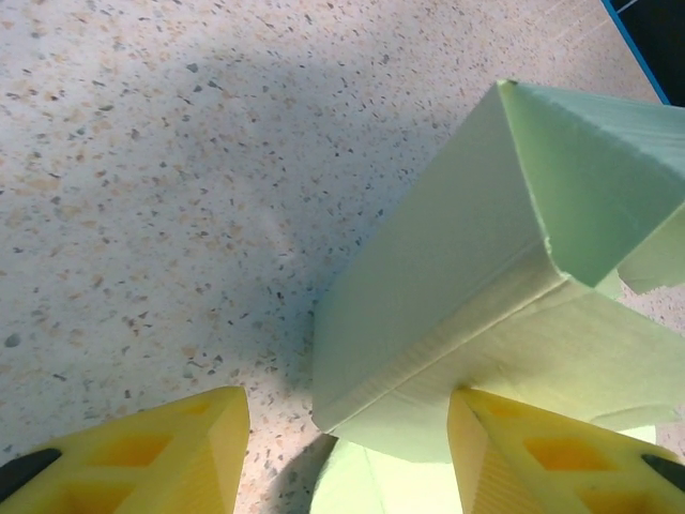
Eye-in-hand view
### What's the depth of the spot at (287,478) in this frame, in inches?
About 5 inches.

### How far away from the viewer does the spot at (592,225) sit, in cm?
About 7 centimetres.

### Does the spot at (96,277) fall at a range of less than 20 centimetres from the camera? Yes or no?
Yes.

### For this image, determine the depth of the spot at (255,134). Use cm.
About 16 centimetres.

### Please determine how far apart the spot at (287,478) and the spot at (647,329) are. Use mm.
About 113 millimetres.

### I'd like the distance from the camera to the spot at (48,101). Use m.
About 0.13 metres.

